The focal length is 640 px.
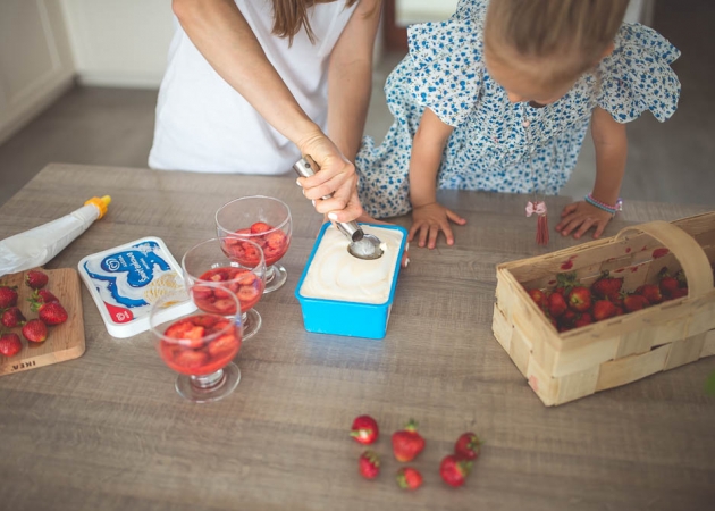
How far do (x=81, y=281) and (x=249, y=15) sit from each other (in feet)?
2.28

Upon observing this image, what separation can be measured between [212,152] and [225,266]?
586mm

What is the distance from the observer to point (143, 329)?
1064 millimetres

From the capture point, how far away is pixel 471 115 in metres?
1.36

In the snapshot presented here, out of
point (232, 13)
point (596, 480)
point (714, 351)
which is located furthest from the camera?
point (232, 13)

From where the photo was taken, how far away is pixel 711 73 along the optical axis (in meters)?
3.82

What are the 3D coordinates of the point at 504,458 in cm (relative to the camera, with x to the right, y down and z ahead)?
(20, 27, 86)

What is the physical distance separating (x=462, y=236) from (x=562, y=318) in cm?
35

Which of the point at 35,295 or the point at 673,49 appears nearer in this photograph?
the point at 35,295

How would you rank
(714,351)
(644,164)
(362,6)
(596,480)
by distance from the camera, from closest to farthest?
(596,480) < (714,351) < (362,6) < (644,164)

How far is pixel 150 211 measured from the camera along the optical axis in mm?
1360

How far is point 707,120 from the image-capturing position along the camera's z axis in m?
3.40

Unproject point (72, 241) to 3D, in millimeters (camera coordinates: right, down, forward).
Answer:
(-565, -28, 1266)

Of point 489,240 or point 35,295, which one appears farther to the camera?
point 489,240

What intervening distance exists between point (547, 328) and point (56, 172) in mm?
1204

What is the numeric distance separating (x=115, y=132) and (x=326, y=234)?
2.67 m

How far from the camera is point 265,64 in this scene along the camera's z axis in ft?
3.95

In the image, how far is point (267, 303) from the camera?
1121 millimetres

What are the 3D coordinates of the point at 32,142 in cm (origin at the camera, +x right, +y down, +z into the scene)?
(-168, -58, 330)

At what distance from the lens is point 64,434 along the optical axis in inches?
35.6

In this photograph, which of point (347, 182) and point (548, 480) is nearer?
point (548, 480)

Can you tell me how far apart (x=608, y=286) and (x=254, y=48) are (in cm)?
76

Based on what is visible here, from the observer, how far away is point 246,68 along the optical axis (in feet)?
3.93
